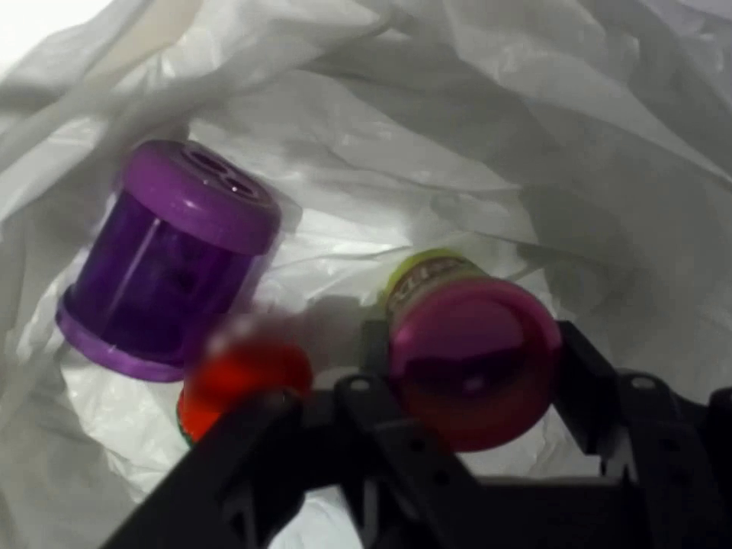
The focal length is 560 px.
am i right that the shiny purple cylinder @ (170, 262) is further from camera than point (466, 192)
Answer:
Nope
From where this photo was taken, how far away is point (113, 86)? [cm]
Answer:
12.4 centimetres
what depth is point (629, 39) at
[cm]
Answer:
12.4 centimetres
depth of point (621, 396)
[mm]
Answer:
120 millimetres
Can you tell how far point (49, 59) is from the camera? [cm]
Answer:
11.3 centimetres
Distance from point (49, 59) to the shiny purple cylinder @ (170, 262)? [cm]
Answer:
5.7 centimetres
